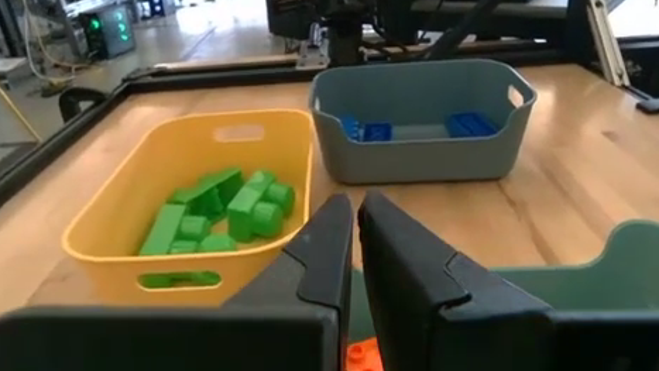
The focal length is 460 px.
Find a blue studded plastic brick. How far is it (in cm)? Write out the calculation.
Pixel: (470, 124)
Endpoints: (446, 125), (494, 125)
Span in the image = 494 - 446 = 48 px
True span ~ 5.1 cm
Distance = focal length * true span / span in the image = 460 * 5.1 / 48 = 48.9 cm
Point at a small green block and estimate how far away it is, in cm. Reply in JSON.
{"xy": [194, 223], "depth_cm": 35.9}
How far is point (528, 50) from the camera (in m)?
0.750
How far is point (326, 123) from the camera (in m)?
0.401
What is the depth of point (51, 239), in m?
0.404
